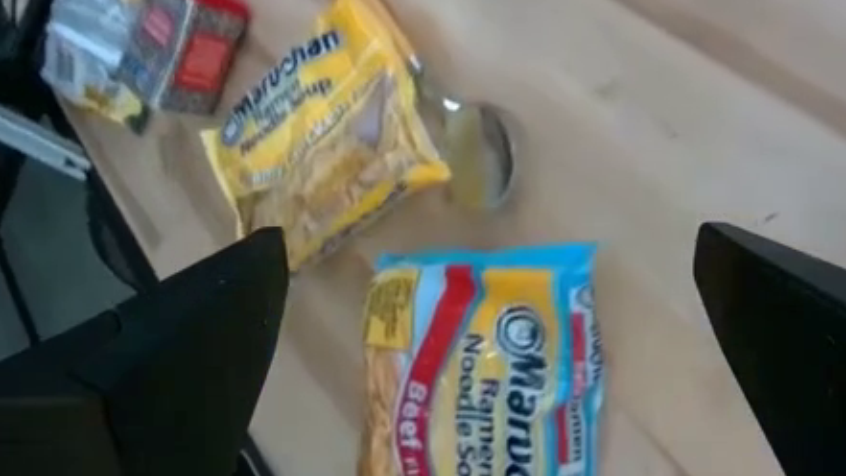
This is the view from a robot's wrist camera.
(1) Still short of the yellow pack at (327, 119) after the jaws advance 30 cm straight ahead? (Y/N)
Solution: N
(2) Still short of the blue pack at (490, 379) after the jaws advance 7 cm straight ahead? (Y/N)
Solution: Y
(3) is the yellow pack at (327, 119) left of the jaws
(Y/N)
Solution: Y
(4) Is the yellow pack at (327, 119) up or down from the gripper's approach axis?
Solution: down
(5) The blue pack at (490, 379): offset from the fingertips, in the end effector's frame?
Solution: 0.6 cm to the right, 11.0 cm down and 9.9 cm forward
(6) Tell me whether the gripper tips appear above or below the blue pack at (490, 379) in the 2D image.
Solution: above
